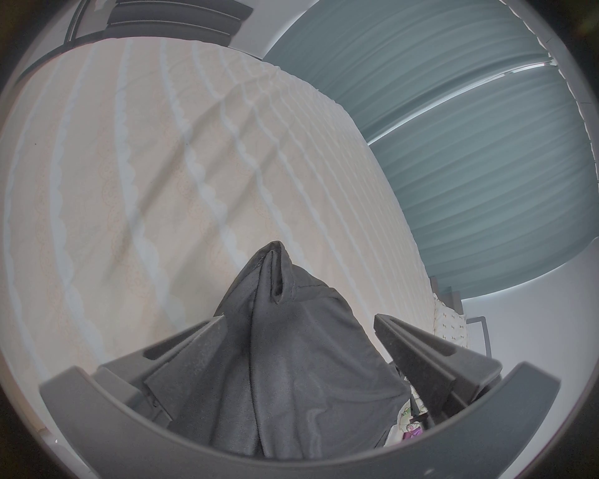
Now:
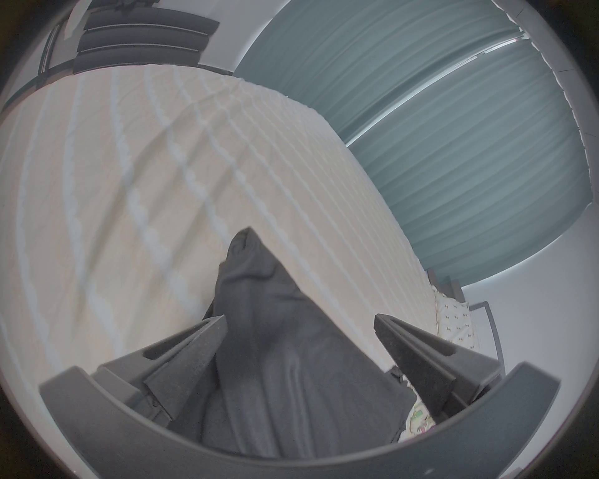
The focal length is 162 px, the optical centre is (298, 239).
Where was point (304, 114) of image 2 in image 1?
[332, 109]
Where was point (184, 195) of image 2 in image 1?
[237, 162]
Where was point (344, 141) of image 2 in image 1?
[366, 140]
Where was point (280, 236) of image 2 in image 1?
[313, 215]
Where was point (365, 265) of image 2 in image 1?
[378, 256]
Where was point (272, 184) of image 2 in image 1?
[308, 169]
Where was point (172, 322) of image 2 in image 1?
[219, 272]
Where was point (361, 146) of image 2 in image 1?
[382, 147]
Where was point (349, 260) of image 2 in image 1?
[366, 248]
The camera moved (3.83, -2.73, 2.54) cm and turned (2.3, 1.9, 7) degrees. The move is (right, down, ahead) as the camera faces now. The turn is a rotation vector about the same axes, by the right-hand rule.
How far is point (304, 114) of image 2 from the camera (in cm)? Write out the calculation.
Same point in image 1: (332, 109)
Lens distortion: too large to triangulate
Depth ≈ 66.4 cm
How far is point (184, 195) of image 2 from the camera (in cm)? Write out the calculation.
Same point in image 1: (237, 162)
Lens distortion: too large to triangulate
Depth ≈ 16.3 cm
